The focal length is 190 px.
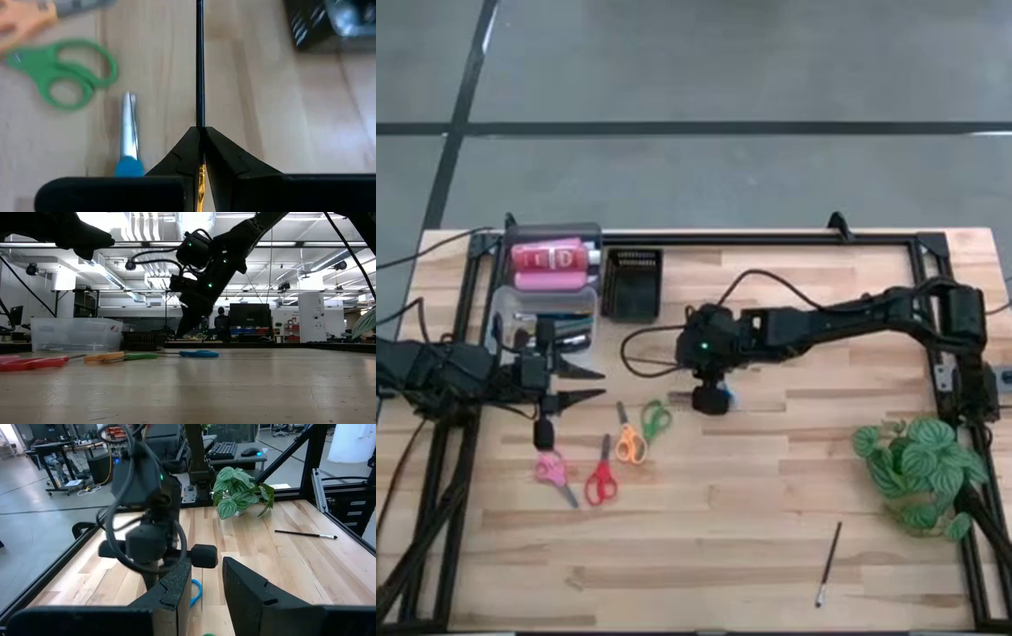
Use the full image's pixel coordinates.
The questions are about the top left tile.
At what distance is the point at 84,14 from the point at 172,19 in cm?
7.4

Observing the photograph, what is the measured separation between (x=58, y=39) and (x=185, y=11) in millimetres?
108

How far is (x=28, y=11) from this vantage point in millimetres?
146

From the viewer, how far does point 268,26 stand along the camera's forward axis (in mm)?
180

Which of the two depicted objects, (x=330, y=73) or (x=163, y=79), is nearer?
(x=163, y=79)

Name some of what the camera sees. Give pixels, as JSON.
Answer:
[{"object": "thin black brush", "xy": [200, 64]}]

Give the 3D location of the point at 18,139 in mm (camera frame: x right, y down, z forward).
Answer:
(-120, 25, 133)

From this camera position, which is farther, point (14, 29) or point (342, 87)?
point (342, 87)

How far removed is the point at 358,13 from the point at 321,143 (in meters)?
0.100

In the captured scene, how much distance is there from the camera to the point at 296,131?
6.32 inches

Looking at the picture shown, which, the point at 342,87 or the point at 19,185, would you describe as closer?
the point at 19,185

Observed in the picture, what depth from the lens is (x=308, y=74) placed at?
0.570ft

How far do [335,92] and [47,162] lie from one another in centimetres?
24.3

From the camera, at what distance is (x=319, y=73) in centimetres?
17.5

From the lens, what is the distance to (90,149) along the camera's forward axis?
138mm

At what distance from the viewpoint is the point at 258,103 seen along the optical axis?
0.530ft

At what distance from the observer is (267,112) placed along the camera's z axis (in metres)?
0.161

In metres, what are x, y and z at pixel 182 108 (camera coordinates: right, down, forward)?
(-0.004, 0.004, 0.153)
